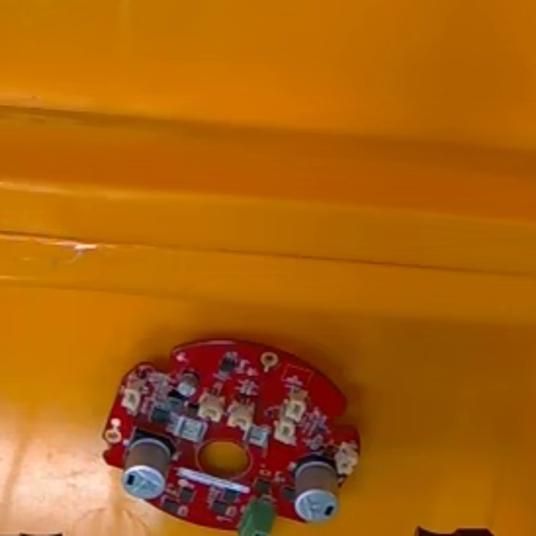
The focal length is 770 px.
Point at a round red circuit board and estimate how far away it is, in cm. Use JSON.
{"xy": [263, 411], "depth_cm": 27.5}
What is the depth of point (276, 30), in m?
0.250
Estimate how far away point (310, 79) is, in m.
0.255
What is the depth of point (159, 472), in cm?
27.5
